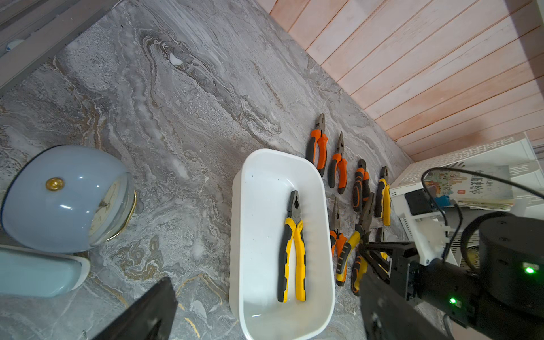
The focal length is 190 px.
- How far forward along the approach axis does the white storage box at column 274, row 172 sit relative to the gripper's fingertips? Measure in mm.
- It's 246 mm.
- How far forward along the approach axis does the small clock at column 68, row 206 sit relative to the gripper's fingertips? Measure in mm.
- It's 55 mm.
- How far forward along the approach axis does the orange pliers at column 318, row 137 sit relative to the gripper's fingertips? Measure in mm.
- It's 361 mm.
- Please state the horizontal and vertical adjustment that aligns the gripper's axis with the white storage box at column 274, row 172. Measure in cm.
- It's 1.4 cm right and 6.7 cm down in the gripper's frame.
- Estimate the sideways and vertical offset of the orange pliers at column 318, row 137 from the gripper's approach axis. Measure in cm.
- The in-plane displacement from the gripper axis to the orange pliers at column 318, row 137 amounts to 11.7 cm right and 4.0 cm down.
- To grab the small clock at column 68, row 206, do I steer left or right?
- I'd say left.
